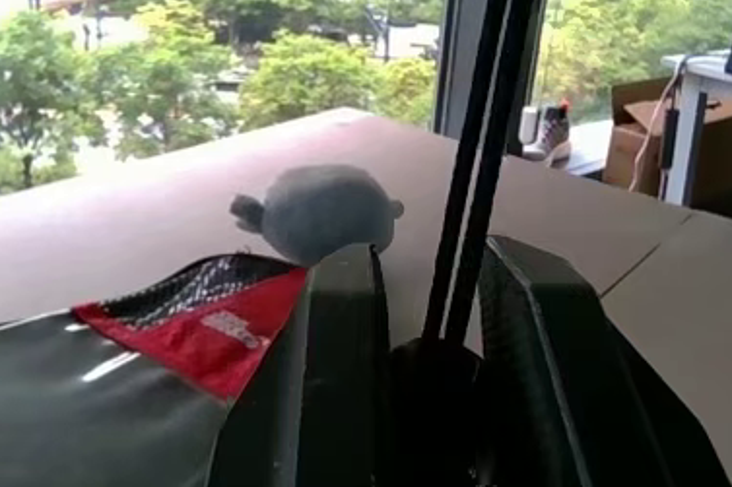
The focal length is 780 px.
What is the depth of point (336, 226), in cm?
43.8
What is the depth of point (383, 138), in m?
0.74
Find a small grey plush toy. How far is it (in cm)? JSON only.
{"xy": [317, 210], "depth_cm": 43.7}
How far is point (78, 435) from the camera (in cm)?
30.7
